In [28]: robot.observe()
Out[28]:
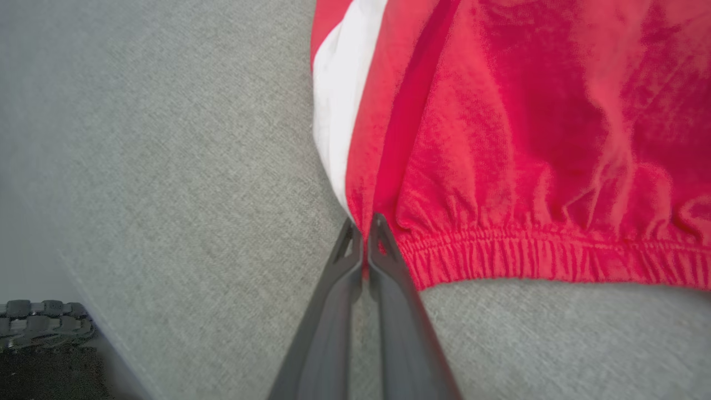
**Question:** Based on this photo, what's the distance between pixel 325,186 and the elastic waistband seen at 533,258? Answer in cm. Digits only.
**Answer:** 9.0

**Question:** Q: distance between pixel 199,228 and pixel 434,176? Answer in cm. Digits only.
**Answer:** 10.7

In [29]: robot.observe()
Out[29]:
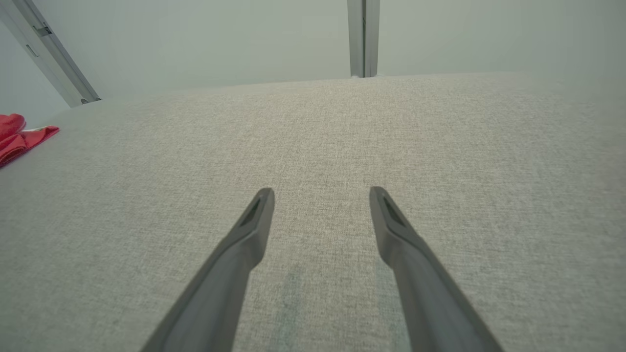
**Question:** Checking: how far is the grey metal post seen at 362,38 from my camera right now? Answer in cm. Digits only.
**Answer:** 61.8

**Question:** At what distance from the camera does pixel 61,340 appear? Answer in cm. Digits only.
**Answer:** 13.1

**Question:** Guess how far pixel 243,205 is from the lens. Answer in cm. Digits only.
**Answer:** 17.9

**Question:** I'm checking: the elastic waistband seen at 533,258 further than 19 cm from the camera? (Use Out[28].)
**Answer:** no

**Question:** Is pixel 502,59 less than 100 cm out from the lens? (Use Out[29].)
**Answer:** yes

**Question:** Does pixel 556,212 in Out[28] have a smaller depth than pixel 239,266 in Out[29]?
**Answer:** no

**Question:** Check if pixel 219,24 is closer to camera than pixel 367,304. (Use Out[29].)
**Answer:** no

